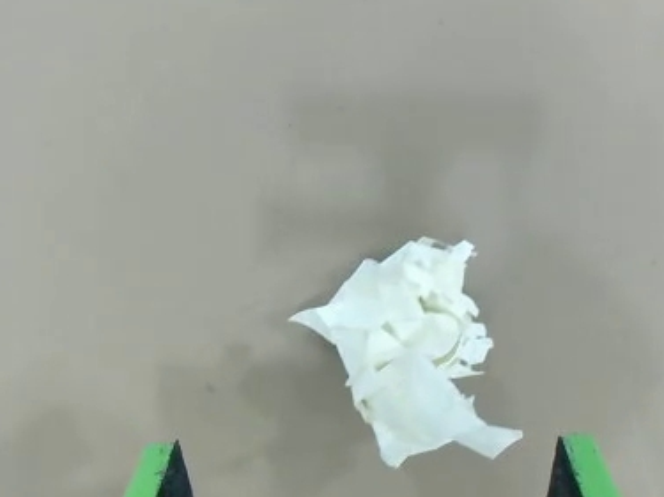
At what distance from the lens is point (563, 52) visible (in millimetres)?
194

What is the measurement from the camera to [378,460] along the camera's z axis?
20.9 centimetres

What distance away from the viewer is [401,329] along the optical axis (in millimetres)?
185

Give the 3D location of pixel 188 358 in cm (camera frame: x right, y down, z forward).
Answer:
(-4.9, 3.7, 21.3)

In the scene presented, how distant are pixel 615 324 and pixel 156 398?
0.159 m

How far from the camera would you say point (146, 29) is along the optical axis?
0.207 m

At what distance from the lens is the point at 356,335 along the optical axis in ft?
0.636

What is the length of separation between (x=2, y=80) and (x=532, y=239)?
19.7cm

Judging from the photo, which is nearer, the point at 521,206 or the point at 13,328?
the point at 521,206

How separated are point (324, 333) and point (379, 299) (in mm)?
21

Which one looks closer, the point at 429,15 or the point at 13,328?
the point at 429,15

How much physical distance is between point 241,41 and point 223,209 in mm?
56

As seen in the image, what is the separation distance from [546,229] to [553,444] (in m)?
0.074

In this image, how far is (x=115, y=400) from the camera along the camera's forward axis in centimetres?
21.8

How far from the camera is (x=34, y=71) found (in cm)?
21.3

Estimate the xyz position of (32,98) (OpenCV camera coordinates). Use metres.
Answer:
(-0.109, -0.055, 0.213)

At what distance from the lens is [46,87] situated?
0.213 meters

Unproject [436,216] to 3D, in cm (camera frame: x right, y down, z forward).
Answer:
(3.3, -1.0, 20.1)

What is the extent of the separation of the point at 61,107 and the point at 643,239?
0.673 ft

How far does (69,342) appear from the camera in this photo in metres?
0.218
